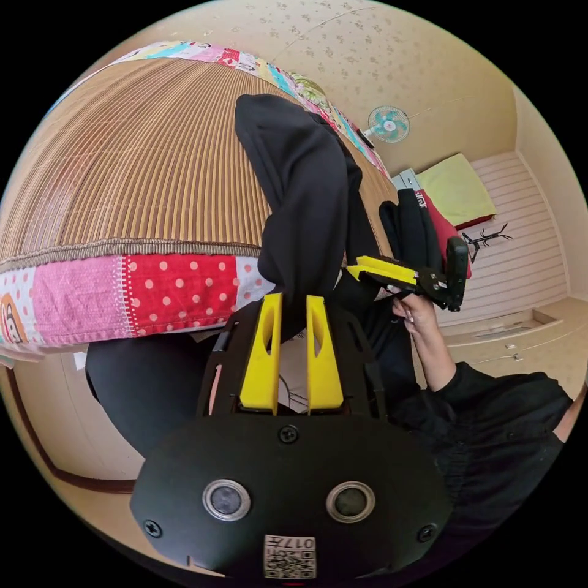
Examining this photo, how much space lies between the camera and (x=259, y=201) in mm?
284

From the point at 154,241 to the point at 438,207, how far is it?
3159 millimetres

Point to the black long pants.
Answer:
(303, 177)

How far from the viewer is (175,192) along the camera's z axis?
18.9 centimetres

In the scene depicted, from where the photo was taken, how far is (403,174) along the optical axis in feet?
6.466

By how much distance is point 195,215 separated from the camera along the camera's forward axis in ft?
0.680

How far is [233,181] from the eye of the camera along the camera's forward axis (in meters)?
0.252

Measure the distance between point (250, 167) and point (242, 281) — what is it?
0.241 m

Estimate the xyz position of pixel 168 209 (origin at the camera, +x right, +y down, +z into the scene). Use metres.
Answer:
(-0.179, -0.126, 0.182)

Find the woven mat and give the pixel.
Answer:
[140, 171]

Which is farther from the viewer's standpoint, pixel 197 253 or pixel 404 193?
pixel 404 193

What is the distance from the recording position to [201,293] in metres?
0.217

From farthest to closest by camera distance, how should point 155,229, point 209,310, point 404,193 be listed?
point 404,193 > point 209,310 > point 155,229

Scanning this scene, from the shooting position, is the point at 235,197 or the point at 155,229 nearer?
the point at 155,229

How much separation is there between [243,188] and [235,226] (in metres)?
0.087

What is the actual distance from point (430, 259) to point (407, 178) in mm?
2389

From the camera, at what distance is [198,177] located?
0.213 metres

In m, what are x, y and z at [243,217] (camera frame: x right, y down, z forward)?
(-0.087, -0.136, 0.257)

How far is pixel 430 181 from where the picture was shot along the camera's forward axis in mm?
1810

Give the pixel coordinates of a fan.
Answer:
[388,122]
